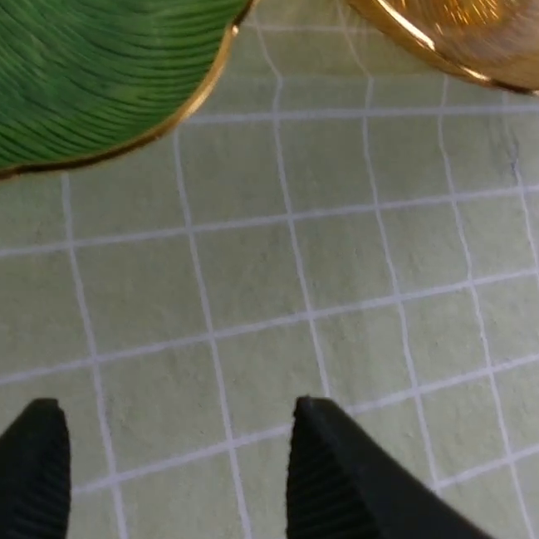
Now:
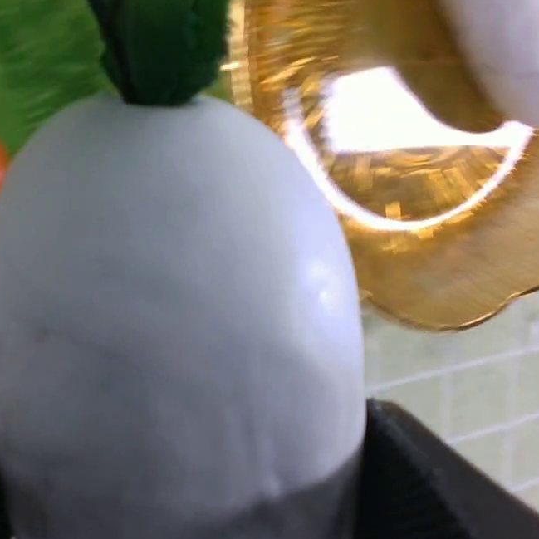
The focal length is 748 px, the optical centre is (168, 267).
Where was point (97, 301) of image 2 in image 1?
out of view
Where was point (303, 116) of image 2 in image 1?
out of view
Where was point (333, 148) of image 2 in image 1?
out of view
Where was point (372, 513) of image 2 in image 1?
on the gripper
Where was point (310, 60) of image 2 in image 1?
out of view
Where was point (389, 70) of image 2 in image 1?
out of view
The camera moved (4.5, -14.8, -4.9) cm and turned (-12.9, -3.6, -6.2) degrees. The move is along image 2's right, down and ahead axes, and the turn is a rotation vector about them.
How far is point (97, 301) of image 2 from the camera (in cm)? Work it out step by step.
Match in image 1: out of view, so can't triangulate
Depth by eye ≈ 8.0 cm
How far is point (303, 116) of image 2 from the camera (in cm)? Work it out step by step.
Match in image 1: out of view, so can't triangulate
Depth by eye ≈ 32.9 cm
